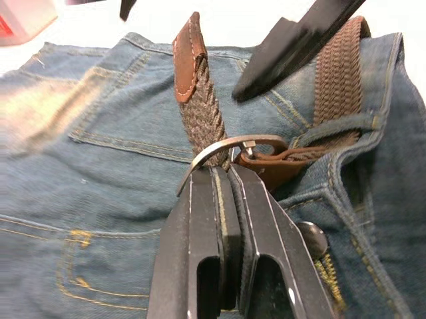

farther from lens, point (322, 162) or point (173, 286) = point (322, 162)
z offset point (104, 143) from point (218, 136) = 133 millimetres
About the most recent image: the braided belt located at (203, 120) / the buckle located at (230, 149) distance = 19 millimetres
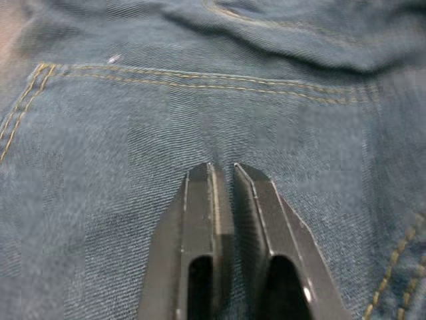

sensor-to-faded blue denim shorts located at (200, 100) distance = 118 millimetres
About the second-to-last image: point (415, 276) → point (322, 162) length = 69 millimetres
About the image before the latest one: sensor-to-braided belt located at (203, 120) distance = 112 millimetres
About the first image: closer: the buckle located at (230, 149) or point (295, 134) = the buckle located at (230, 149)
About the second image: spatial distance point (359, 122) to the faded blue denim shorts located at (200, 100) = 69 millimetres
